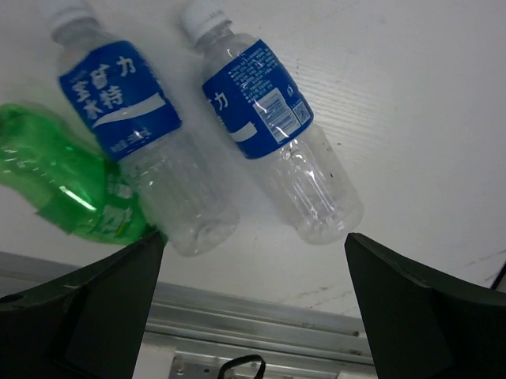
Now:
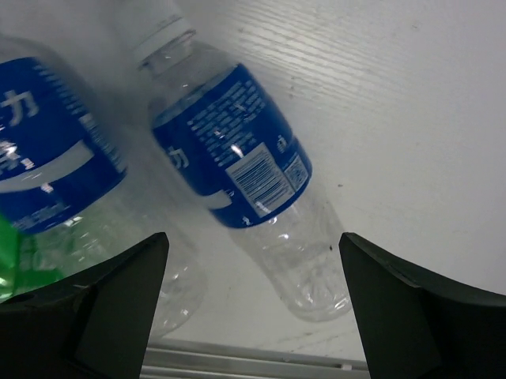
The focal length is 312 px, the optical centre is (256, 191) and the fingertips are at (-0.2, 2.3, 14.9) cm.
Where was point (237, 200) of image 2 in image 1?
[261, 128]
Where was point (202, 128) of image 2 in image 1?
[237, 76]
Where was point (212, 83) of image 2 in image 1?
[243, 49]
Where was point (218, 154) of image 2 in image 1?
[248, 94]
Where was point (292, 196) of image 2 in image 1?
[299, 127]
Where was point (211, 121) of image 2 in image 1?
[243, 72]
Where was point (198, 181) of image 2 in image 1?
[233, 118]
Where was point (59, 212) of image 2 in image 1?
[144, 137]
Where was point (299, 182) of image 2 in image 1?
[304, 119]
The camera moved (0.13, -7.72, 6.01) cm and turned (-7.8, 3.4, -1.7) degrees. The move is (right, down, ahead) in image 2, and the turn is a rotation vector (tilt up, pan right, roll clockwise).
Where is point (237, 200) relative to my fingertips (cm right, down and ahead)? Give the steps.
Match in image 1: (261, 128)
Lens distortion: small
With the camera's turn undone = (261, 128) rotated by (7.8, -3.4, 1.7) degrees = (245, 82)
Parallax in y = 82 - 200 = -118 px
Pixels from centre = 82 - 191 = -109 px
Depth = (focal length · move down - pixels from centre · move ahead) / parallax = (312 · (-7.72) - (-109) · 6.01) / (-118) = (-2408.64 - (-655.09)) / (-118) = -1753.55 / (-118) = 14.9 cm
Right of the camera = (x - centre x) · depth / focal length = (237 - 256) · 14.9 / 312 = -0.9 cm
Down from the camera = (y - centre y) · depth / focal length = (200 - 191) · 14.9 / 312 = 0.4 cm
From the fingertips = (right, down, depth) - fingertips = (-0.9, 0.4, 14.9) - (-0.2, 2.3, 14.9) = (-0.7, -1.9, 0.0) cm
Would the fingertips close on that exact spot? maybe
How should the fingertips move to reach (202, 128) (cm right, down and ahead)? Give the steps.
Match in image 1: (237, 76)
Lens distortion: small
With the camera's turn undone = (237, 76) rotated by (7.8, -3.4, 1.7) degrees = (221, 23)
Parallax in y = 23 - 128 = -105 px
Pixels from centre = 23 - 191 = -168 px
Depth = (focal length · move down - pixels from centre · move ahead) / parallax = (312 · (-7.72) - (-168) · 6.01) / (-105) = (-2408.64 - (-1009.68)) / (-105) = -1398.96 / (-105) = 13.3 cm
Right of the camera = (x - centre x) · depth / focal length = (202 - 256) · 13.3 / 312 = -2.3 cm
Down from the camera = (y - centre y) · depth / focal length = (128 - 191) · 13.3 / 312 = -2.7 cm
From the fingertips = (right, down, depth) - fingertips = (-2.3, -2.7, 13.3) - (-0.2, 2.3, 14.9) = (-2.1, -5.0, -1.6) cm
Would the fingertips close on that exact spot? no
